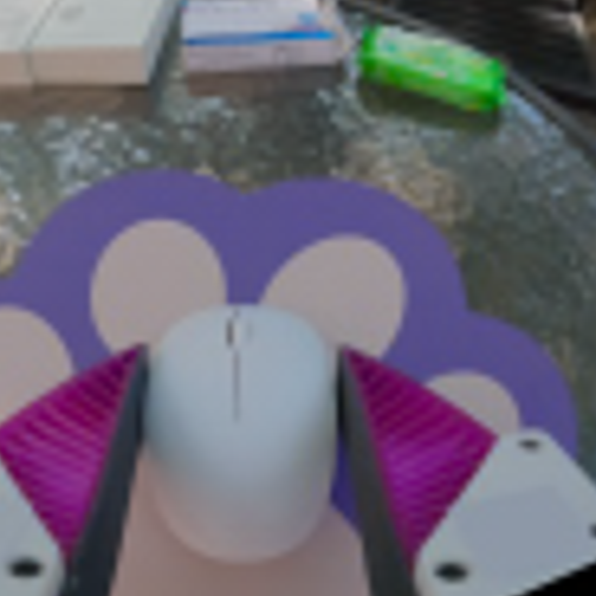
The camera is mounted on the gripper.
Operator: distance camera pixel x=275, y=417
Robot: Maybe 141 mm.
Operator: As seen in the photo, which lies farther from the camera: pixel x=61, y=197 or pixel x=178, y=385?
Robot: Farther: pixel x=61, y=197
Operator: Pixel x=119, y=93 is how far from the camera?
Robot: 310 mm.
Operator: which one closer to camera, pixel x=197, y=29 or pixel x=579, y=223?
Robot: I'd say pixel x=579, y=223.
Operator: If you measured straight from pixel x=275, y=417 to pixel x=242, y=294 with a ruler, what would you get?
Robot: Approximately 103 mm.
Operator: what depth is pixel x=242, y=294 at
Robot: 238 mm, roughly.
